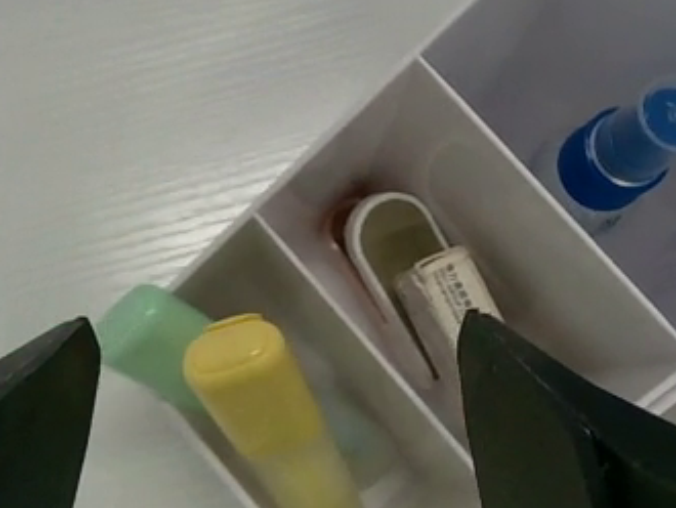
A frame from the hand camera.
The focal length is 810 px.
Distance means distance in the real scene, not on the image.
distance from the spot at column 244, row 283 to the spot at column 343, row 189?
1.8 inches
Is it the spot at column 328, row 80 or the spot at column 343, row 189 that's farther from the camera?
the spot at column 328, row 80
Q: distance between the spot at column 132, row 345 and the spot at column 66, row 500?
2.6 inches
